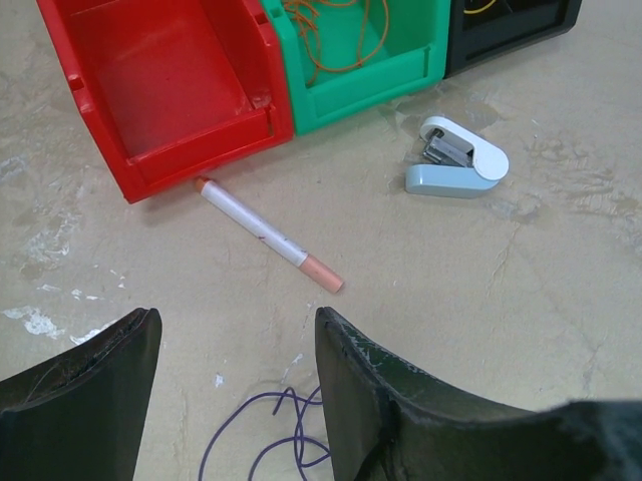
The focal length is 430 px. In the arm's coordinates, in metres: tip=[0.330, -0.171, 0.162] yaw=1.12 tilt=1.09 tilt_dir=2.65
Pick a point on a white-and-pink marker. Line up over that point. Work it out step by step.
White-and-pink marker: pixel (297, 256)
Going straight down, the gripper lands at: (228, 337)
Gap right in the image ≈ 0.046 m
Gap up in the image ≈ 0.054 m
Image right, in the arm's axes = (cos(yaw), sin(yaw)) = (cos(1.12), sin(1.12)) = (0.436, 0.900)
Image up, in the arm's axes = (-sin(yaw), cos(yaw)) = (-0.900, 0.436)
Move = gap right · image right + gap up · image up = 0.046 · (0.436, 0.900) + 0.054 · (-0.900, 0.436) = (-0.029, 0.065) m
Target = tip + move = (0.330, -0.171) + (-0.029, 0.065) = (0.301, -0.106) m
Distance to move = √((-0.029)² + 0.065²) = 0.071 m
Lined up before moving (within 0.02 m)? 0.071 ≥ 0.02, so no
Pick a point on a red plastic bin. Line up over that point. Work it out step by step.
Red plastic bin: pixel (173, 65)
Going straight down, the gripper lands at: (228, 337)
Gap right in the image ≈ -0.047 m
Gap up in the image ≈ 0.202 m
Image right, in the arm's axes = (cos(yaw), sin(yaw)) = (cos(1.12), sin(1.12)) = (0.436, 0.900)
Image up, in the arm's axes = (-sin(yaw), cos(yaw)) = (-0.900, 0.436)
Move = gap right · image right + gap up · image up = -0.047 · (0.436, 0.900) + 0.202 · (-0.900, 0.436) = (-0.202, 0.046) m
Target = tip + move = (0.330, -0.171) + (-0.202, 0.046) = (0.128, -0.125) m
Distance to move = √((-0.202)² + 0.046²) = 0.207 m
Lined up before moving (within 0.02 m)? 0.207 ≥ 0.02, so no
